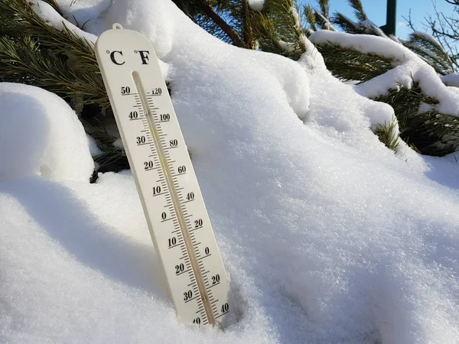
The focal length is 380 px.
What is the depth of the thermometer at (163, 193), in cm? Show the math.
Edges: (115, 24), (210, 324)
Physical span ≈ 20.0 cm
Apparent span = √((210 − 115)² + (324 − 24)²) = 315 px
Distance from the camera = focal length × physical span ÷ apparent span = 380 × 20.0 ÷ 315 = 24.1 cm
